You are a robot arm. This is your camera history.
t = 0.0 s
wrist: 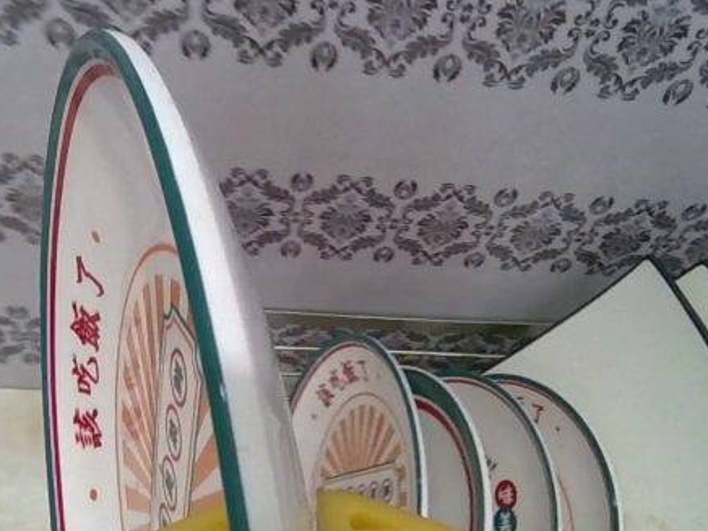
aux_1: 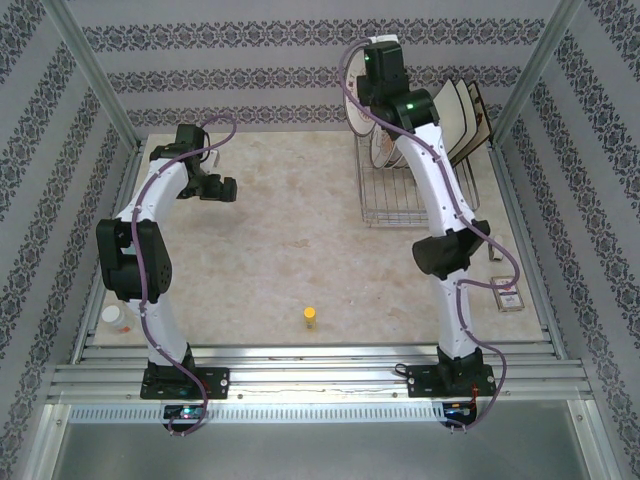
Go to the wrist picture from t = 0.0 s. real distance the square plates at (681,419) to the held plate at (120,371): 11.5 inches
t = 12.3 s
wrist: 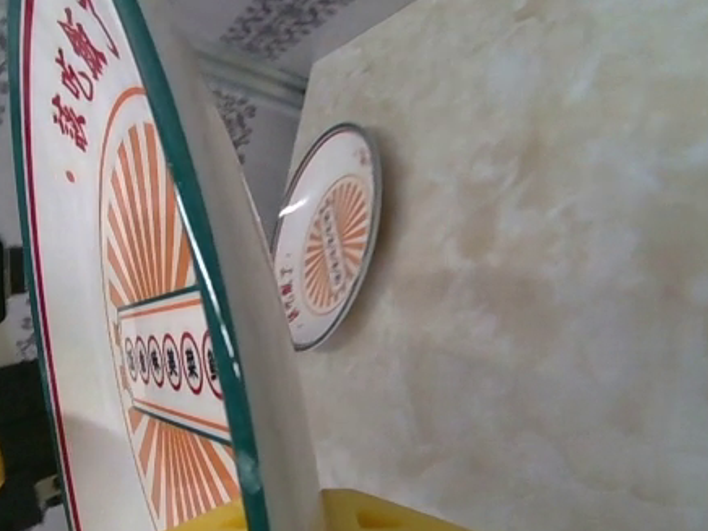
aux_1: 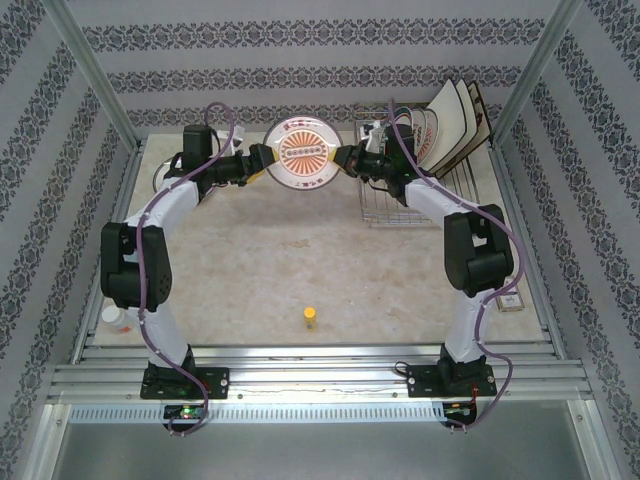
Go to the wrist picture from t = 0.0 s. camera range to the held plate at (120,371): 7.3 inches
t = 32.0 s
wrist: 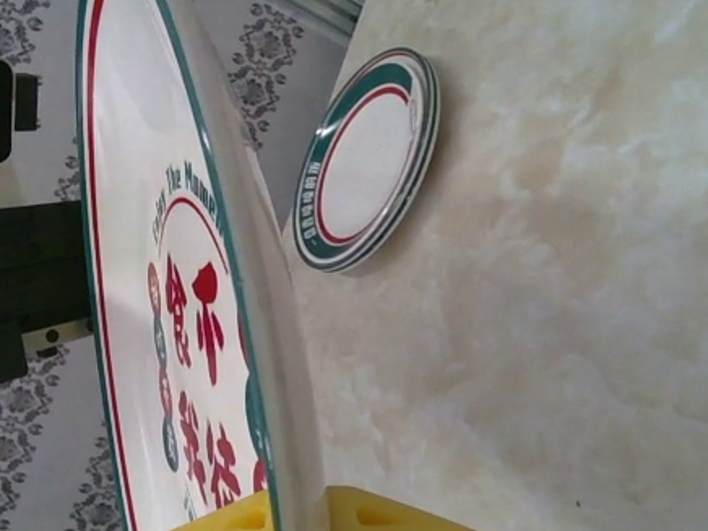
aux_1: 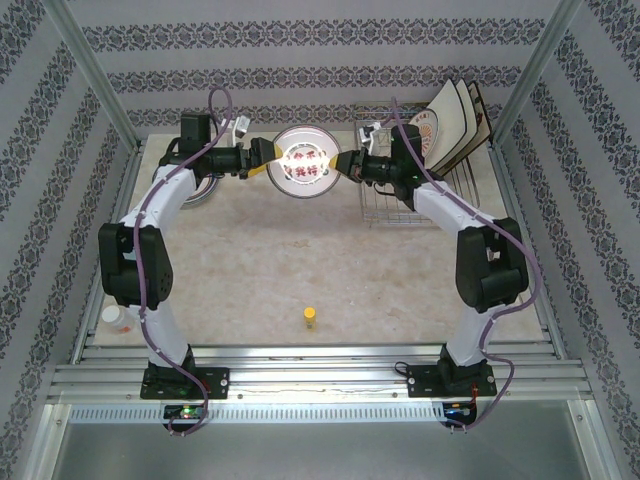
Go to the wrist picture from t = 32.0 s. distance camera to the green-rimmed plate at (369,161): 22.2 inches
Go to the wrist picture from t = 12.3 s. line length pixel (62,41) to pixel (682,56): 10.5 inches
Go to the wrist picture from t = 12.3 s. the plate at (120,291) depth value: 6.7 inches
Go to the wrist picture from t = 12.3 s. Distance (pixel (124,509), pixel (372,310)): 12.4 inches
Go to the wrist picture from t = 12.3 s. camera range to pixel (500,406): 13.7 inches
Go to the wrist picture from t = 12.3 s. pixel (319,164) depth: 25.3 inches
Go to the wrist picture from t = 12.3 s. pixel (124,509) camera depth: 7.3 inches
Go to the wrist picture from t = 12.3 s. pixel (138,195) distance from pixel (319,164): 19.7 inches
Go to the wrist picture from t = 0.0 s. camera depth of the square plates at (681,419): 13.6 inches
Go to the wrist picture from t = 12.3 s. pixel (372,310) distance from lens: 19.2 inches
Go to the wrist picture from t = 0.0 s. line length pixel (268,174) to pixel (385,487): 7.1 inches
